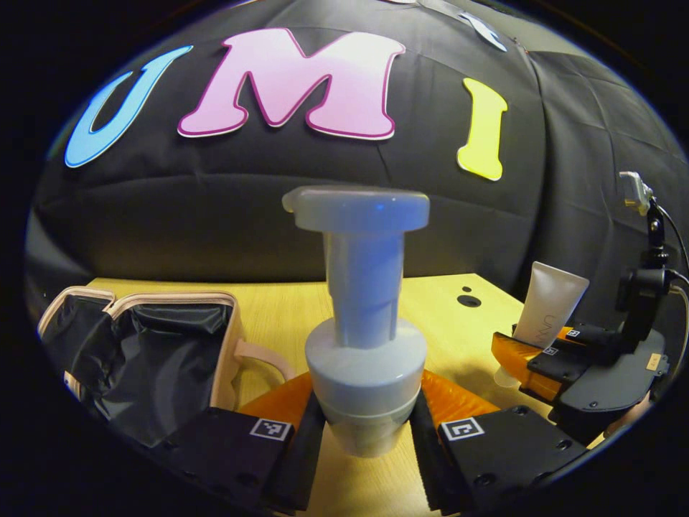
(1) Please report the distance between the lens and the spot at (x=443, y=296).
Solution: I'd say 447 mm.
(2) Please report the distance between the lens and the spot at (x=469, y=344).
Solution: I'd say 302 mm.
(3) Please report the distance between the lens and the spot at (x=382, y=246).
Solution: I'd say 62 mm.
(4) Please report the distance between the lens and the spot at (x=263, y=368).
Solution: I'd say 245 mm.
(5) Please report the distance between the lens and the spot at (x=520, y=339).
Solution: I'd say 170 mm.
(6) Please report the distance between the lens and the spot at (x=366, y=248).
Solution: I'd say 62 mm.
